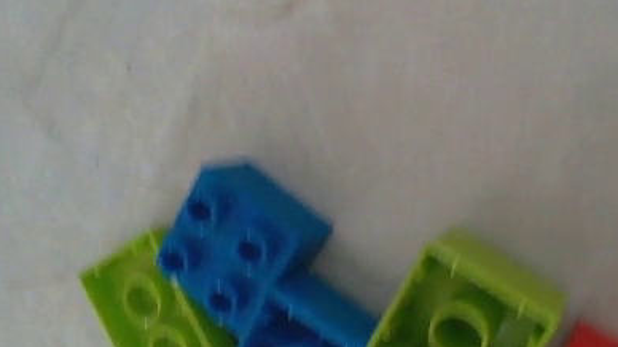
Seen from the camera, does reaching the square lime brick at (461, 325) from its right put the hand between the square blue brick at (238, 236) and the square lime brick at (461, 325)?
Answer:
no
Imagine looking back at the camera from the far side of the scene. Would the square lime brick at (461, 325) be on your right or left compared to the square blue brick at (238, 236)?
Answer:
left
